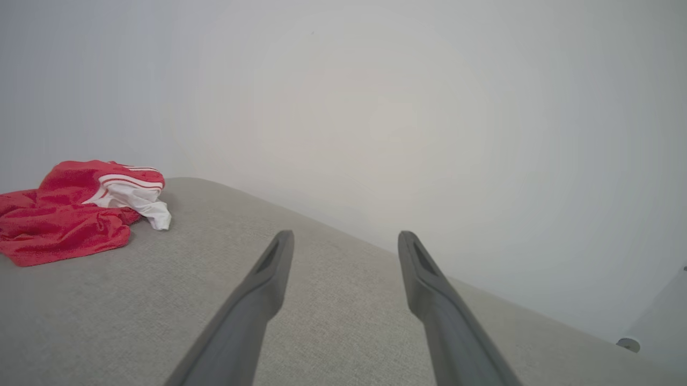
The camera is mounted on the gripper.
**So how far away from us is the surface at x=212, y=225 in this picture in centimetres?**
41.0 cm.

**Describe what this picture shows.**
Two grey gripper fingers reach over a plain grey surface in front of a pale wall, with a crumpled red and white garment lying at the left.

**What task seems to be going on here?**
Possibly picking up or folding clothing

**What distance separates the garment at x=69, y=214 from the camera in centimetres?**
32.1 cm.

